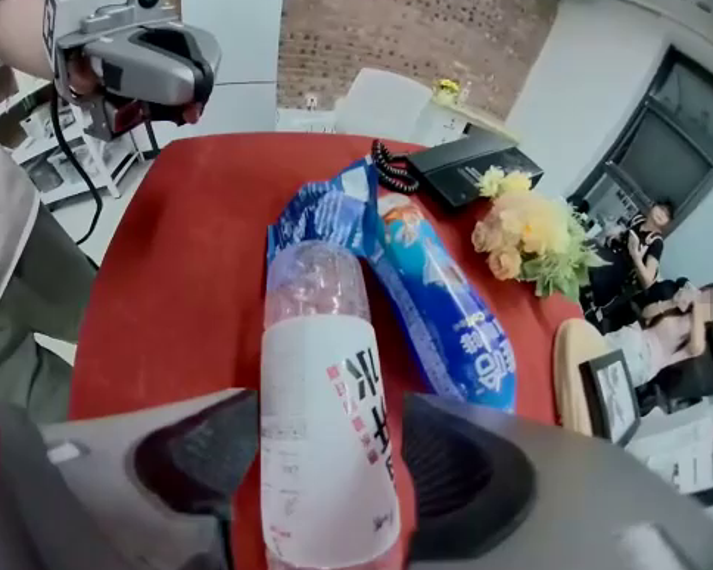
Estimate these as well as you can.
When you look at this picture and think about how far things are from the camera, which would you say is nearer, the spot at pixel column 128, row 277 or the spot at pixel column 310, row 122? Answer: The spot at pixel column 128, row 277
How much is the distance from the spot at pixel column 420, row 270 to the spot at pixel column 229, row 336 (mm)? Answer: ~147 millimeters
What depth would a depth sensor at the camera report for the spot at pixel column 463, row 162 (mm)? Answer: ~298 millimeters
In terms of distance to the camera, which is greater: the spot at pixel column 164, row 246 or the spot at pixel column 420, row 270? Answer: The spot at pixel column 164, row 246
What distance separates the spot at pixel column 211, row 252 from the camera (mm)? Answer: ~182 millimeters
Say whether the spot at pixel column 229, row 336 is located less than 90 millimeters from the camera that shot this. Answer: Nope
